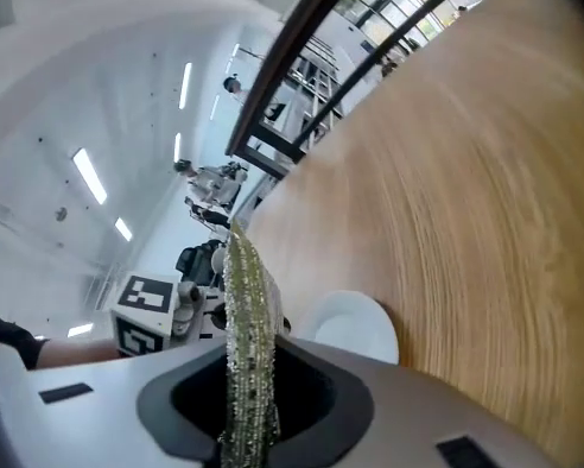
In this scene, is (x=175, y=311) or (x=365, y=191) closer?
(x=175, y=311)

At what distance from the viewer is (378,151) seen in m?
0.308

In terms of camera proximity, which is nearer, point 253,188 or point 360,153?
point 360,153

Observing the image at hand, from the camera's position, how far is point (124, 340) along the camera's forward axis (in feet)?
0.366

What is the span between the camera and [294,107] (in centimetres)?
136.8

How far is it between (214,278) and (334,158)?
1342mm

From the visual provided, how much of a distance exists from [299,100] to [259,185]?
891mm

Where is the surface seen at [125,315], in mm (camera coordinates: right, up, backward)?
(-147, -72, -107)

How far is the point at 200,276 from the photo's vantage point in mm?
1657

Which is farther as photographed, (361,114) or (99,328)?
(99,328)

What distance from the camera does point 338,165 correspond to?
0.406 metres

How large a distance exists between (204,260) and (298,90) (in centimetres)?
192.6

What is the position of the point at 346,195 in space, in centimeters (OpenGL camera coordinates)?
(10.3, 7.3, -34.0)

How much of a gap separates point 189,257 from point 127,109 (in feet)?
11.312

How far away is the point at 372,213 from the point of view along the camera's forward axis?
269 mm

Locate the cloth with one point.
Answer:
(247,329)

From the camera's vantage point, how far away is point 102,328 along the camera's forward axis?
9.064 feet

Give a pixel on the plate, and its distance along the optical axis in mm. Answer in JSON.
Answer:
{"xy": [360, 327], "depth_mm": 201}

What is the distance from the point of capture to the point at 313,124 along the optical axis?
0.628m
